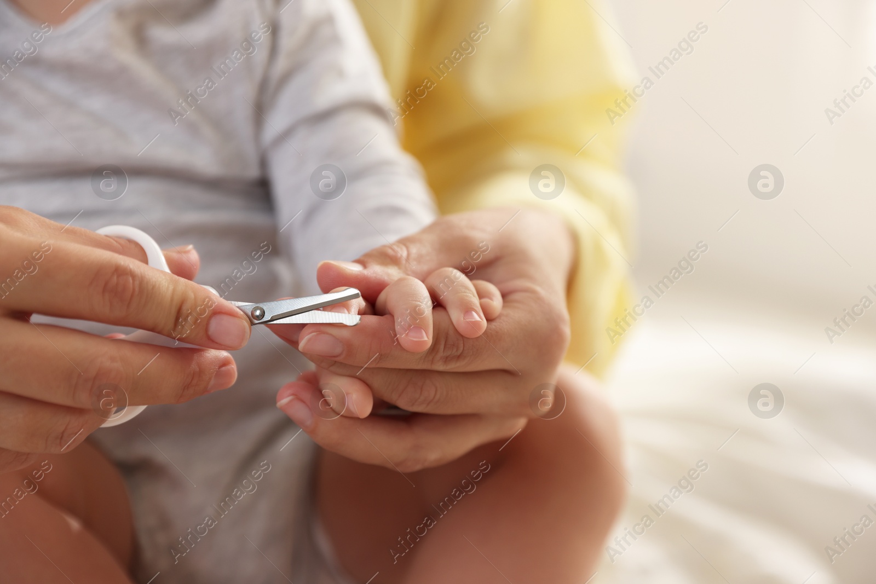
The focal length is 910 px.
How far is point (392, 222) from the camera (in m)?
0.308
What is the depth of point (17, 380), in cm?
20.9
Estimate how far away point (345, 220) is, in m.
0.311
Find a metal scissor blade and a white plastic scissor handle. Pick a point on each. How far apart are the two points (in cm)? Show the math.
Metal scissor blade: pixel (293, 306), depth ≈ 22.9 cm
White plastic scissor handle: pixel (141, 335), depth ≈ 23.3 cm
Gap in the image plane ≈ 4.1 cm
Depth gap = 23.3 - 22.9 = 0.4 cm
Total distance = √(gap in the image plane² + depth gap²) = √(4.1² + 0.4²) = 4.1 cm
